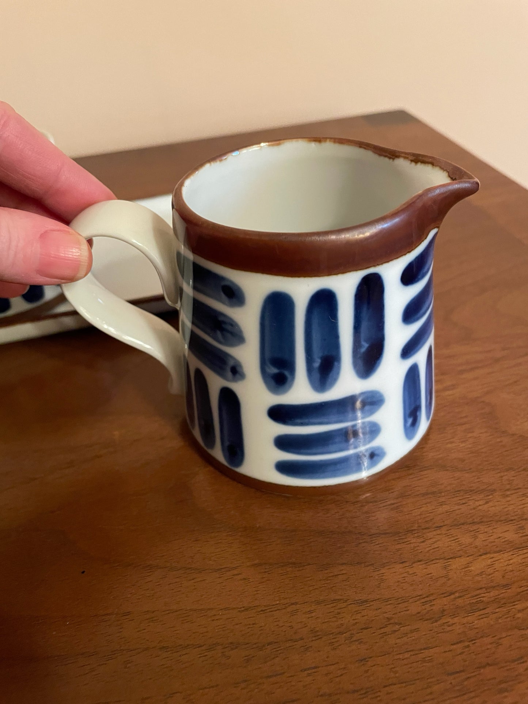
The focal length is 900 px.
Pick the farther one: the white ceramic handle or the ceramic creamer pitcher.
1) the ceramic creamer pitcher
2) the white ceramic handle

2)

What's the end-to-end length of the white ceramic handle?
1) 6.5cm
2) 10.0cm
3) 23.8cm
4) 15.4cm

1)

Estimate the actual length of the brown glazed rim.
1) 4.4cm
2) 8.0cm

2)

Please tell me the depth of the brown glazed rim as seen from the camera.
1) 79.4cm
2) 43.9cm
3) 13.4cm
4) 24.2cm

4)

